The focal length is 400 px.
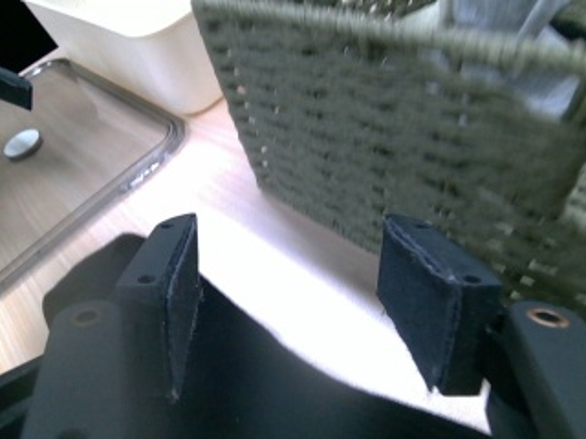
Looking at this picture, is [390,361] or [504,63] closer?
[504,63]

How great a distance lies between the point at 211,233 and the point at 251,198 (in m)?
0.033

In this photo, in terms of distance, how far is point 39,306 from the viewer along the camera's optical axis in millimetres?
229

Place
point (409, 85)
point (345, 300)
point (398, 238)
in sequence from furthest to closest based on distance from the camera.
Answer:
point (345, 300) → point (409, 85) → point (398, 238)

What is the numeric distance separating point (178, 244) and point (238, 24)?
0.340 ft

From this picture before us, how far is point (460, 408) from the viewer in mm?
157

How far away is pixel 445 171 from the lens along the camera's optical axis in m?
0.134

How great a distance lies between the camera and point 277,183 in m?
0.229

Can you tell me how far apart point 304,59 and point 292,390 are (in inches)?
5.21

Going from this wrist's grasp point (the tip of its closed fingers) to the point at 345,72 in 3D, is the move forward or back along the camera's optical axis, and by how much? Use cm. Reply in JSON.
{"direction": "forward", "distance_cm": 2.0}

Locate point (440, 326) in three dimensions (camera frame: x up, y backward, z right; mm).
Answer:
(-20, -78, 27)

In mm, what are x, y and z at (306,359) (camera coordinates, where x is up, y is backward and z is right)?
(-63, -180, 6)

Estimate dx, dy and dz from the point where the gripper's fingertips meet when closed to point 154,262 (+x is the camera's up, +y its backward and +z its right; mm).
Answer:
(0, 35, -25)

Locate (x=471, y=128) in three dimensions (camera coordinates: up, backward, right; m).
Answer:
(0.025, -0.116, 0.049)

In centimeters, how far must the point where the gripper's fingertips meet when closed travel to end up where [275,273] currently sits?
10.0

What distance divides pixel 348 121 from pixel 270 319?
0.333 feet

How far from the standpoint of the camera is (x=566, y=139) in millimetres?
100

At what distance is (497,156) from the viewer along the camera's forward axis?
0.117 m

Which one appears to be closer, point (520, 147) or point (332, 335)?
point (520, 147)

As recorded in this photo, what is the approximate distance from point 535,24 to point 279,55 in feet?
0.425

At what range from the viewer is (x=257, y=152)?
0.719 feet

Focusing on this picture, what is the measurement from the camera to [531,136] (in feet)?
0.346

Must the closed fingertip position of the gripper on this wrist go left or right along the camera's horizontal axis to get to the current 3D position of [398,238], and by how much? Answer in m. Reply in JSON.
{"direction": "right", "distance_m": 0.026}

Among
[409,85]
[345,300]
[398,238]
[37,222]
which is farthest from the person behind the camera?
[37,222]

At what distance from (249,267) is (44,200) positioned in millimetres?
190

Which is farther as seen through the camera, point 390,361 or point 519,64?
point 390,361

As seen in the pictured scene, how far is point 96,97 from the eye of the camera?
1.219ft
